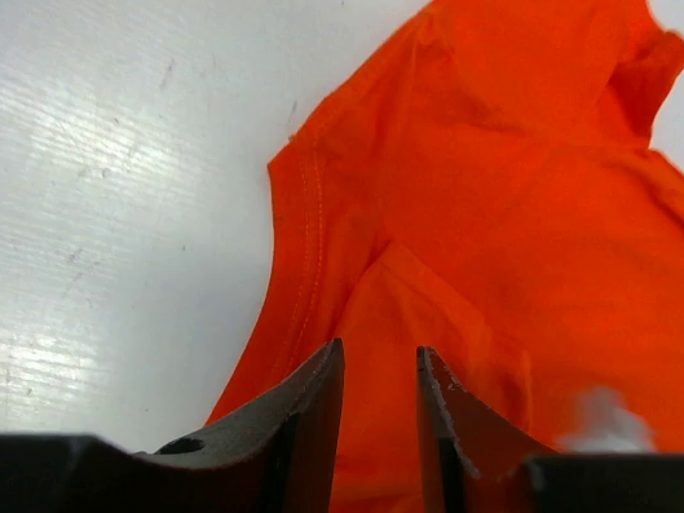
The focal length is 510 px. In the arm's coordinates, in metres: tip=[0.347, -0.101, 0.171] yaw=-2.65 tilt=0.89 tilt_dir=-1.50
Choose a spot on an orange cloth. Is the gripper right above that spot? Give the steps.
Orange cloth: at (476, 204)
Going straight down, the gripper lands at: (267, 303)
Error right in the image ≈ 0.136 m
Error up in the image ≈ 0.062 m
Image right, in the arm's axes = (cos(yaw), sin(yaw)) = (cos(-2.65), sin(-2.65)) = (-0.882, -0.472)
Image up, in the arm's axes = (-sin(yaw), cos(yaw)) = (0.472, -0.882)
Move = error right × image right + error up × image up = 0.136 × (-0.882, -0.472) + 0.062 × (0.472, -0.882) = (-0.091, -0.119) m
Target = tip + move = (0.347, -0.101) + (-0.091, -0.119) = (0.256, -0.220) m
Length of the move = √((-0.091)² + (-0.119)²) = 0.150 m
Lined up (within 0.02 m)? 0.150 ≥ 0.02, so no
